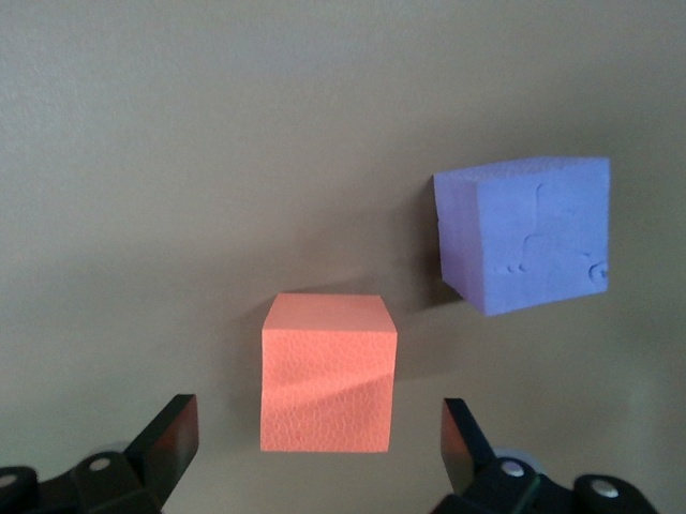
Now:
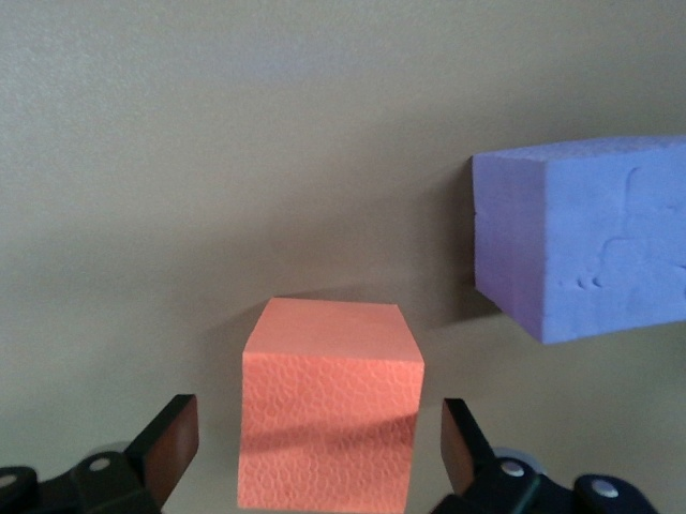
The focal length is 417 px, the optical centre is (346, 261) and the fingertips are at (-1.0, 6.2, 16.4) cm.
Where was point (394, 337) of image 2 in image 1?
[376, 317]
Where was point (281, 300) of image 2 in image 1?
[287, 294]
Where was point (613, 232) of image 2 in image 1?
[530, 230]
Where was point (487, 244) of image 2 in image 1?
[447, 244]
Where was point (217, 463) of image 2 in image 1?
[237, 433]
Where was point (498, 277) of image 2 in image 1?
[456, 269]
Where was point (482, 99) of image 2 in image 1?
[439, 131]
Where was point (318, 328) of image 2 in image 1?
[318, 313]
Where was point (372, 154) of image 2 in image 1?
[355, 176]
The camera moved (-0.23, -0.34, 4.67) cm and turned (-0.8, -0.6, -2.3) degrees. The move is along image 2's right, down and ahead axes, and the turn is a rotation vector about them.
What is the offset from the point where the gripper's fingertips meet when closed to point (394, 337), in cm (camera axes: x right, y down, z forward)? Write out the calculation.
Same point in image 1: (376, 317)
Lens distortion: small
With the camera's turn undone = (376, 317) rotated by (0.8, 0.6, 2.3) degrees = (378, 312)
Shift in y = 312 - 337 = -25 px
Pixels from centre = 312 - 261 = 51 px
Depth = (focal length * move down - pixels from centre * move ahead) / shift = (417 * (-0.34) - 51 * 4.67) / (-25) = (-141.78 - 238.17) / (-25) = -379.95 / (-25) = 15.2 cm
Right of the camera = (x - centre x) * depth / focal length = (394 - 346) * 15.2 / 417 = 1.7 cm
Down from the camera = (y - centre y) * depth / focal length = (337 - 261) * 15.2 / 417 = 2.8 cm
From the fingertips = (right, down, depth) - fingertips = (1.7, 2.8, 15.2) - (-1.0, 6.2, 16.4) = (2.7, -3.4, -1.2) cm
Between the fingers? no
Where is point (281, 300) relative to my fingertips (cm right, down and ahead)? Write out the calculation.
Same point in image 1: (287, 294)
Lens distortion: small
With the camera's turn undone = (287, 294) rotated by (0.8, 0.6, 2.3) degrees = (290, 286)
Shift in y = 286 - 300 = -14 px
Pixels from centre = 286 - 261 = 25 px
Depth = (focal length * move down - pixels from centre * move ahead) / shift = (417 * (-0.34) - 25 * 4.67) / (-14) = (-141.78 - 116.75) / (-14) = -258.53 / (-14) = 18.5 cm
Right of the camera = (x - centre x) * depth / focal length = (281 - 346) * 18.5 / 417 = -2.9 cm
Down from the camera = (y - centre y) * depth / focal length = (300 - 261) * 18.5 / 417 = 1.7 cm
From the fingertips = (right, down, depth) - fingertips = (-2.9, 1.7, 18.5) - (-1.0, 6.2, 16.4) = (-1.9, -4.5, 2.1) cm
Between the fingers? no
